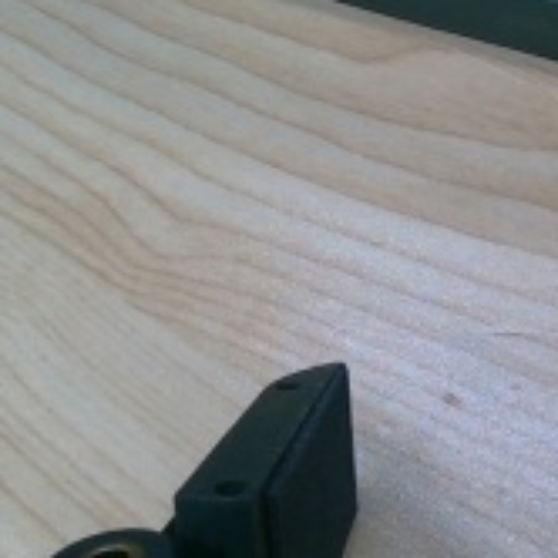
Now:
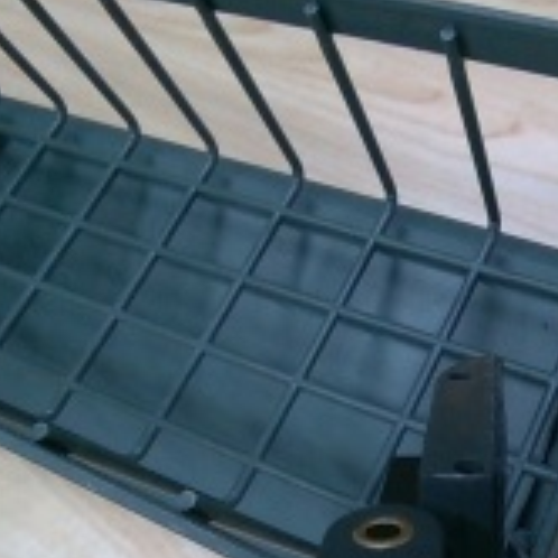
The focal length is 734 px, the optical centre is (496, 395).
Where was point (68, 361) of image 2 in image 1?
out of view
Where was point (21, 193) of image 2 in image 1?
out of view
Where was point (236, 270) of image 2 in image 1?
out of view
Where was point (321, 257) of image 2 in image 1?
out of view
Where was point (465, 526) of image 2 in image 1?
on the gripper
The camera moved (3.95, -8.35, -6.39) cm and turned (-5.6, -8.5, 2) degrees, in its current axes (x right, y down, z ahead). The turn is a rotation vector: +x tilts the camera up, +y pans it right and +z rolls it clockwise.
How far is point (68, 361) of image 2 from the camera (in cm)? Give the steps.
In image 1: out of view, so can't triangulate
Depth by eye ~ 20.4 cm
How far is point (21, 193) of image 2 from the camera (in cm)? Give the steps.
In image 1: out of view, so can't triangulate
Depth by eye ~ 22.1 cm
